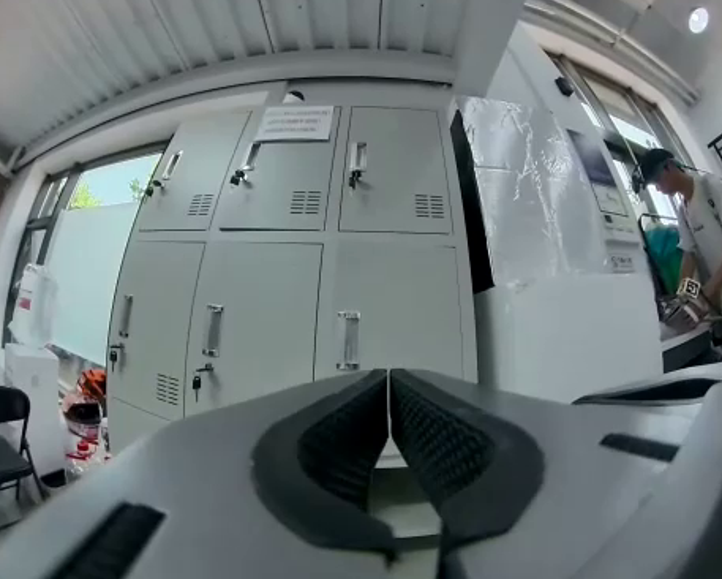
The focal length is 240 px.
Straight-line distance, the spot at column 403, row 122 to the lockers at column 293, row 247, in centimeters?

Best guess: 45.8 cm.

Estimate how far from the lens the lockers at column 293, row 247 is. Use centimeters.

That's 49.8 cm.

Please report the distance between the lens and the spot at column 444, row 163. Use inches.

Its depth is about 20.7 in.

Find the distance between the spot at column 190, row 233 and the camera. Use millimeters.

That's 518 mm.

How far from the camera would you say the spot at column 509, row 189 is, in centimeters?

The depth is 53.3 cm.

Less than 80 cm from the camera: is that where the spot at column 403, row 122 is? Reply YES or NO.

YES

